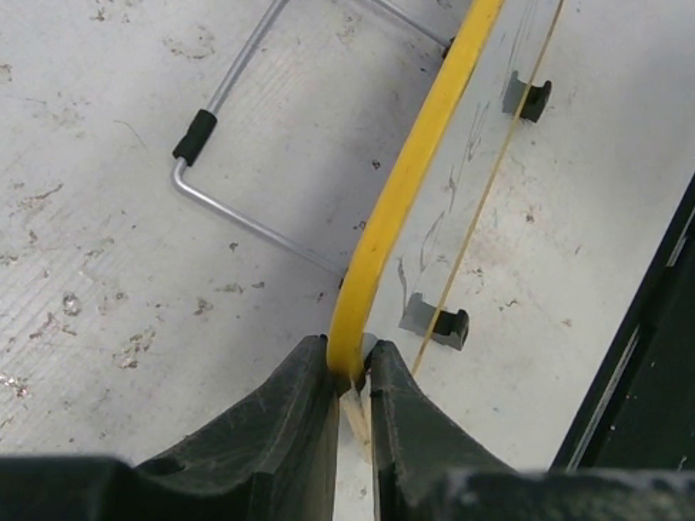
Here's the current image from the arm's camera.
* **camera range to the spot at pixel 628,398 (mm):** 389
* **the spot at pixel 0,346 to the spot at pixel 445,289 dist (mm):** 216
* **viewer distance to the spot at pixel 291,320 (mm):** 305
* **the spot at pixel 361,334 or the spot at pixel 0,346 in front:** spot at pixel 361,334
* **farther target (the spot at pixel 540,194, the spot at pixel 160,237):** spot at pixel 540,194
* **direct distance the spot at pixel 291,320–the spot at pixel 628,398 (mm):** 234
